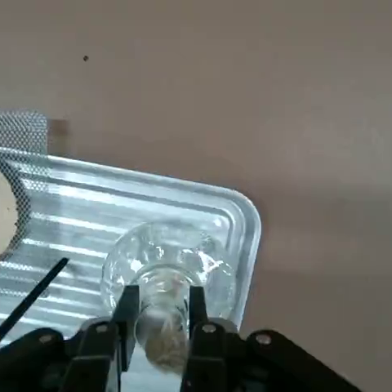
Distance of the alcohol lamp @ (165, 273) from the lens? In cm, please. 16.6 centimeters
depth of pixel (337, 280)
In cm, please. 23.6 centimeters
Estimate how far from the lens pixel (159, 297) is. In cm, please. 14.7 centimeters
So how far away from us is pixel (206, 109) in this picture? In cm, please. 21.8 centimeters
